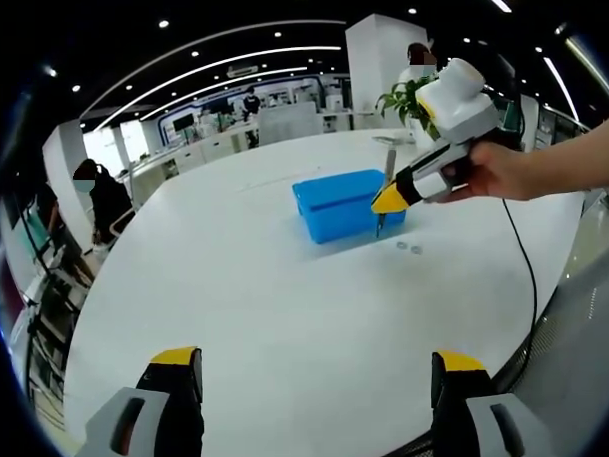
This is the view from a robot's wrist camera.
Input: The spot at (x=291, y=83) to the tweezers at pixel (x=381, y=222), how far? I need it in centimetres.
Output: 535.3
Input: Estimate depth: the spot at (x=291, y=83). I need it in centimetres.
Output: 426.4
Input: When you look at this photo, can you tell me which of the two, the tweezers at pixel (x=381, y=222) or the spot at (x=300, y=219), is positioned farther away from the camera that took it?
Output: spot at (x=300, y=219)
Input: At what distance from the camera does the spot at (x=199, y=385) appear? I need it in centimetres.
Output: 7.0
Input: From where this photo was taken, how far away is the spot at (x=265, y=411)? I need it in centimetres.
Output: 13.1
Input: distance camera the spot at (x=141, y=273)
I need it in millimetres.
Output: 322
